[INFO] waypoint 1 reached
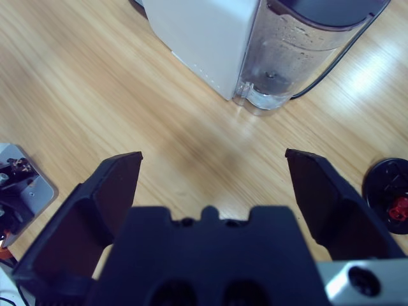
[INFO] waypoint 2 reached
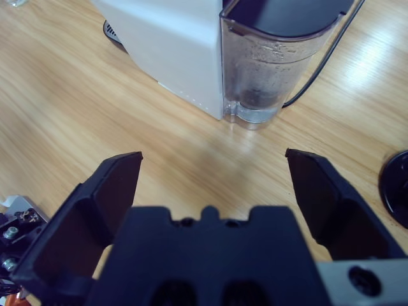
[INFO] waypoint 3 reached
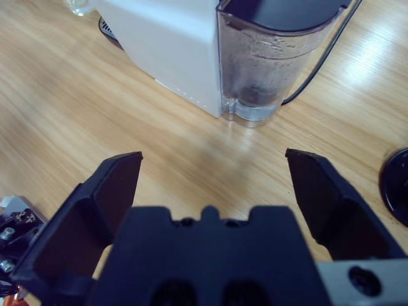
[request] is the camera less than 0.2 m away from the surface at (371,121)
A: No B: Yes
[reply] A: No
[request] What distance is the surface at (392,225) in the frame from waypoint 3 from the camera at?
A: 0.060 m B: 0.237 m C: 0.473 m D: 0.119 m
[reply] B: 0.237 m
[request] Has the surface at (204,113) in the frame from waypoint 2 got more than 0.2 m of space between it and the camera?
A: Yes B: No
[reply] A: Yes
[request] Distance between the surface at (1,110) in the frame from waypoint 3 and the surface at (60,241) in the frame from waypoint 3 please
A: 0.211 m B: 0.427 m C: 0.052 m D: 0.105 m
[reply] B: 0.427 m
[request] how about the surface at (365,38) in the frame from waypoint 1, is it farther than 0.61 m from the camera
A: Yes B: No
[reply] B: No
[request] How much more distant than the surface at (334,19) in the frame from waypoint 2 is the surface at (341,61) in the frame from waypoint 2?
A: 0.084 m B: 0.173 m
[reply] B: 0.173 m
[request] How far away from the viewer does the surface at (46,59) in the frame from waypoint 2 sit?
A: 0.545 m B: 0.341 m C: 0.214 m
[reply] B: 0.341 m
